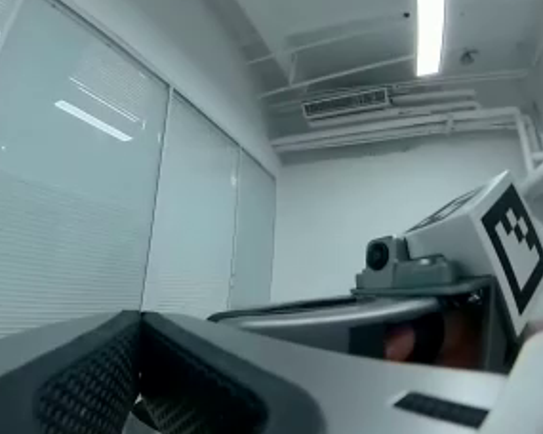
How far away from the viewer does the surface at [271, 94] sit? about 338 centimeters
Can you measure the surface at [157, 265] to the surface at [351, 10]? about 280 centimeters
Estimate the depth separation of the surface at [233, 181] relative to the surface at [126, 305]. about 126 centimeters
